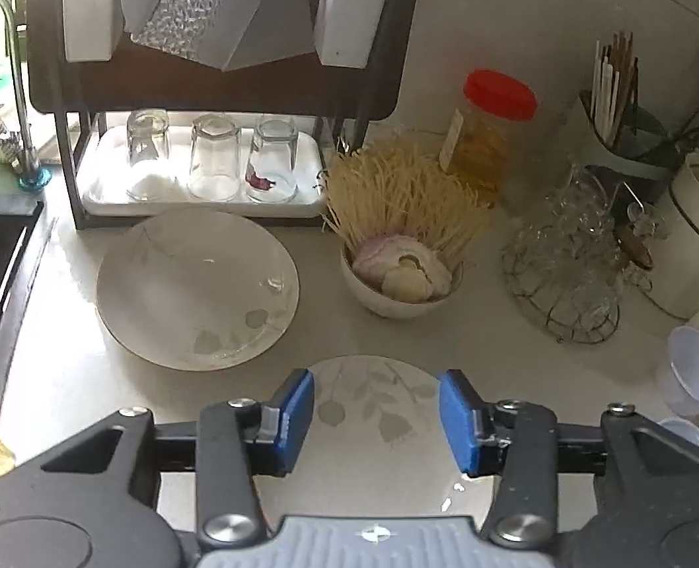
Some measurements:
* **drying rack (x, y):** (221, 50)
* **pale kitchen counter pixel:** (69, 380)
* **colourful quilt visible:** no
